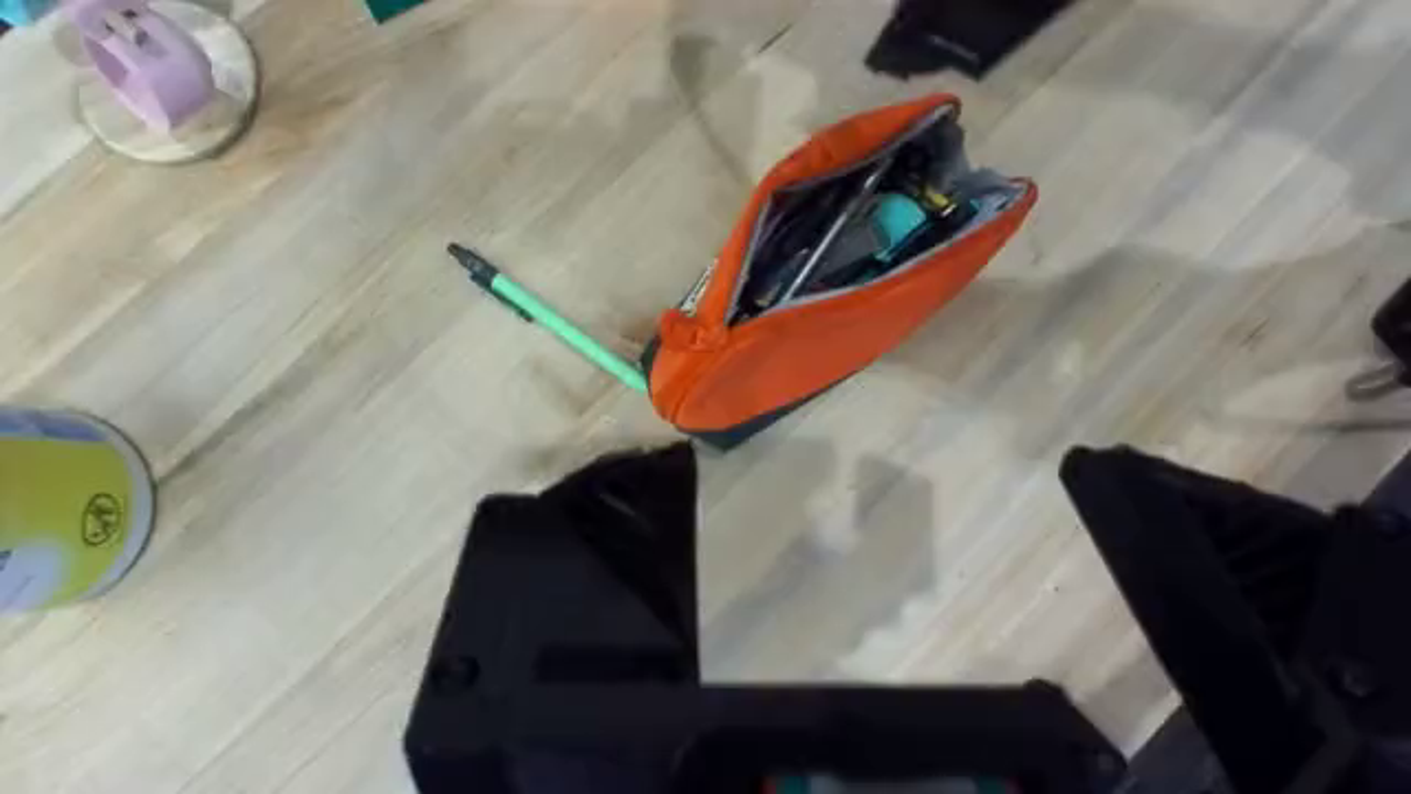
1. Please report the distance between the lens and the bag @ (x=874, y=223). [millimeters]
Depth: 447 millimeters.
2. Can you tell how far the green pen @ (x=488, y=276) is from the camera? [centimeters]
Around 46.8 centimeters.
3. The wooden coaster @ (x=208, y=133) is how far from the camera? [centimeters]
Roughly 46.9 centimeters.
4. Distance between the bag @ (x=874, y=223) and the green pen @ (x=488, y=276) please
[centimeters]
Estimated: 22.3 centimeters.
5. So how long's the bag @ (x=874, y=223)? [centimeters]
Around 22.4 centimeters long.
